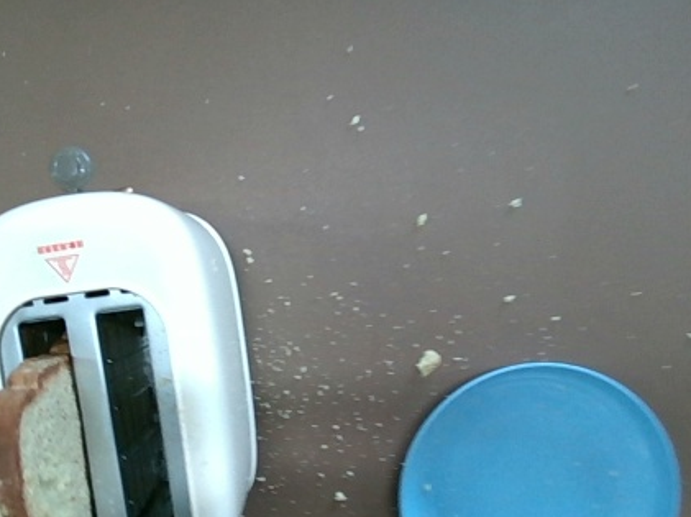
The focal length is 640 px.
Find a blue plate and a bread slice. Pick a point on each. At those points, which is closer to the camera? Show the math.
Blue plate: at (540, 494), depth ≈ 47.6 cm
Bread slice: at (35, 488), depth ≈ 27.8 cm
Comparison: 27.8 < 47.6
Closer: bread slice
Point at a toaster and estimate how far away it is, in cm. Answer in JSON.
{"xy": [118, 273], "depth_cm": 32.0}
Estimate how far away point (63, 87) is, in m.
0.472
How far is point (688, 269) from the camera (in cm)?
45.9
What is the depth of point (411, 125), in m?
0.460
